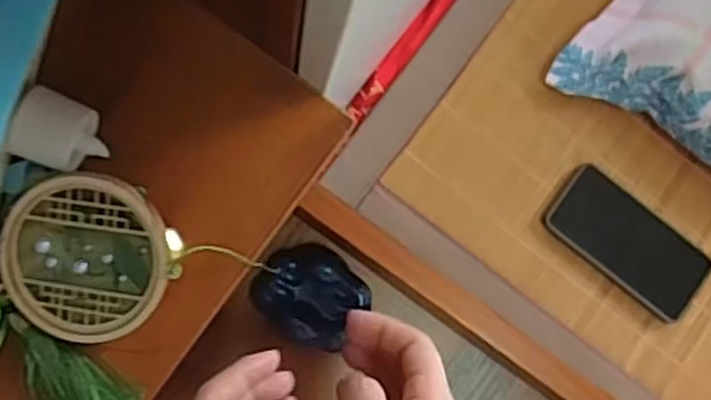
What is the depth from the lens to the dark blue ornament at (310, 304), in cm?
54.5
